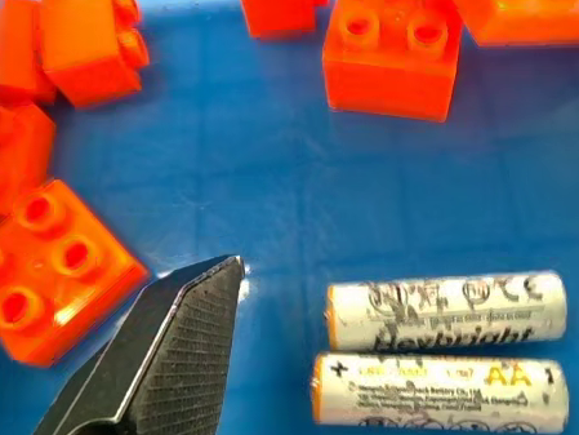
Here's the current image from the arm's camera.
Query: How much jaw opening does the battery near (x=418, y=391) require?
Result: 1.4 cm
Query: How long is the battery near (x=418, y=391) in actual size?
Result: 5.1 cm
